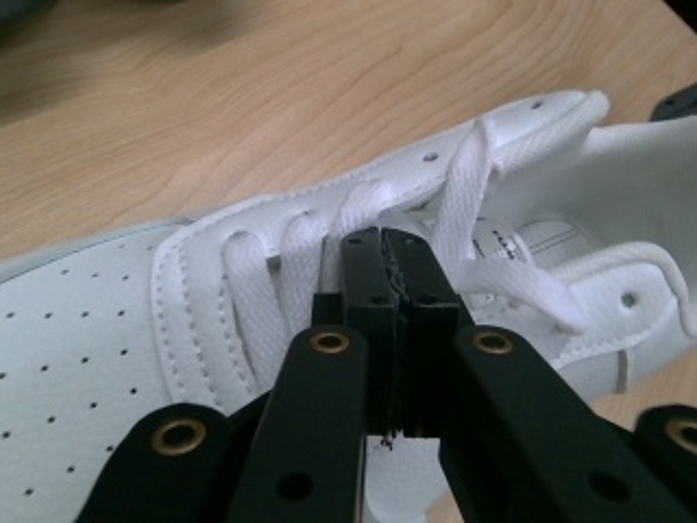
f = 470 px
Point (329, 73) and the sneaker at (90, 327) sit about 16.4 cm from each other.
The actual distance between point (661, 232) and point (610, 412) is close to 12.8 cm.
In this image, the depth of point (610, 412) is roughly 22.9 cm.
Comparing point (35, 288) with point (329, 73), the nearer to the camera is point (35, 288).
From point (301, 107) to point (177, 284) it is 11.5 cm.
The estimated depth of the sneaker at (90, 327) from the camera is 14.0 cm.
The range from the camera to point (661, 232) is 13.6 cm.
The camera sees point (177, 284) at a depth of 14.0 cm.
